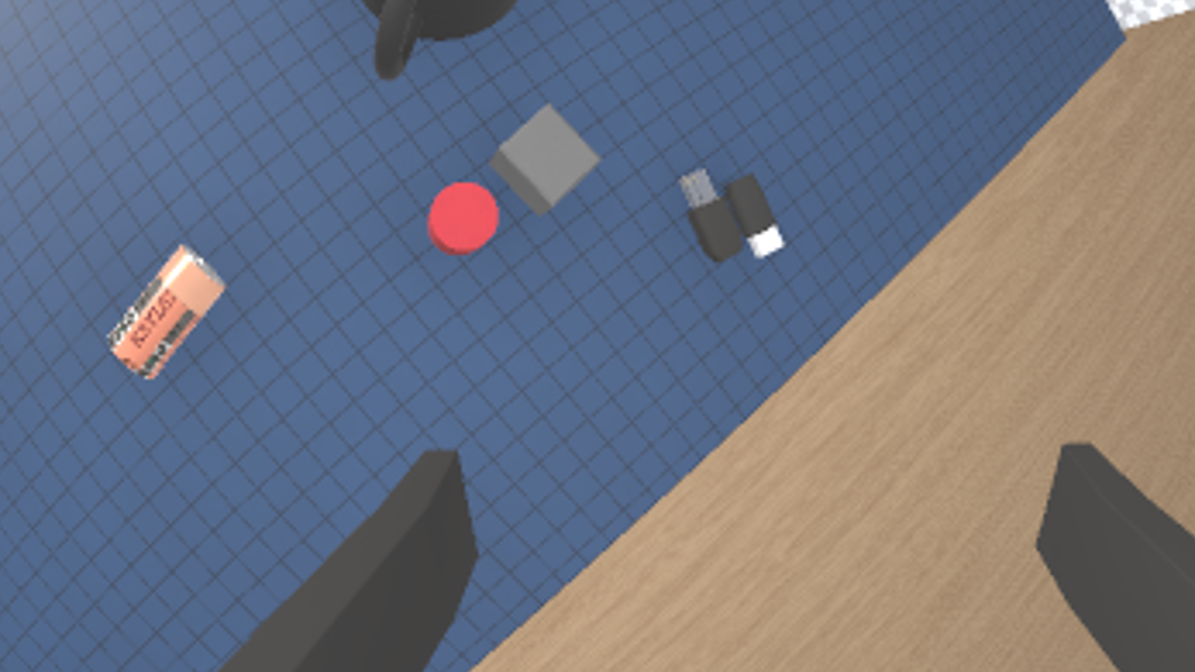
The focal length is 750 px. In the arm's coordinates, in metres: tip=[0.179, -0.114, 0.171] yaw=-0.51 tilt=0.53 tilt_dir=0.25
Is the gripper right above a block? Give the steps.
Block: at (545, 160)
Spot straight below the gripper: (527, 383)
Gap right in the image ≈ 0.002 m
Gap up in the image ≈ 0.091 m
Image right, in the arm's axes = (cos(yaw), sin(yaw)) = (cos(-0.51), sin(-0.51)) = (0.873, -0.488)
Image up, in the arm's axes = (-sin(yaw), cos(yaw)) = (0.488, 0.873)
Move = gap right * image right + gap up * image up = 0.002 * (0.873, -0.488) + 0.091 * (0.488, 0.873) = (0.046, 0.078) m
Target = tip + move = (0.179, -0.114) + (0.046, 0.078) = (0.225, -0.036) m
Length of the move = sqrt(0.046^2 + 0.078^2) = 0.091 m
Lined up (within 0.02 m)? 0.091 >= 0.02, so no
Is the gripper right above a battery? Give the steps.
Battery: at (167, 311)
Spot straight below the gripper: (527, 383)
Gap right in the image ≈ -0.151 m
Gap up in the image ≈ 0.035 m
Image right, in the arm's axes = (cos(yaw), sin(yaw)) = (cos(-0.51), sin(-0.51)) = (0.873, -0.488)
Image up, in the arm's axes = (-sin(yaw), cos(yaw)) = (0.488, 0.873)
Move = gap right * image right + gap up * image up = -0.151 * (0.873, -0.488) + 0.035 * (0.488, 0.873) = (-0.115, 0.104) m
Target = tip + move = (0.179, -0.114) + (-0.115, 0.104) = (0.064, -0.010) m
Length of the move = sqrt((-0.115)^2 + 0.104^2) = 0.155 m
Lined up (within 0.02 m)? 0.155 >= 0.02, so no
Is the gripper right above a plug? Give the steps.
Plug: at (711, 218)
Spot straight below the gripper: (527, 383)
Gap right in the image ≈ 0.082 m
Gap up in the image ≈ 0.073 m
Image right, in the arm's axes = (cos(yaw), sin(yaw)) = (cos(-0.51), sin(-0.51)) = (0.873, -0.488)
Image up, in the arm's axes = (-sin(yaw), cos(yaw)) = (0.488, 0.873)
Move = gap right * image right + gap up * image up = 0.082 * (0.873, -0.488) + 0.073 * (0.488, 0.873) = (0.107, 0.024) m
Target = tip + move = (0.179, -0.114) + (0.107, 0.024) = (0.286, -0.090) m
Length of the move = sqrt(0.107^2 + 0.024^2) = 0.110 m
Lined up (within 0.02 m)? 0.110 >= 0.02, so no
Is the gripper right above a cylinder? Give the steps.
Cylinder: at (463, 218)
Spot straight below the gripper: (527, 383)
Gap right in the image ≈ -0.030 m
Gap up in the image ≈ 0.068 m
Image right, in the arm's axes = (cos(yaw), sin(yaw)) = (cos(-0.51), sin(-0.51)) = (0.873, -0.488)
Image up, in the arm's axes = (-sin(yaw), cos(yaw)) = (0.488, 0.873)
Move = gap right * image right + gap up * image up = -0.030 * (0.873, -0.488) + 0.068 * (0.488, 0.873) = (0.007, 0.074) m
Target = tip + move = (0.179, -0.114) + (0.007, 0.074) = (0.186, -0.040) m
Length of the move = sqrt(0.007^2 + 0.074^2) = 0.074 m
Lined up (within 0.02 m)? 0.074 >= 0.02, so no
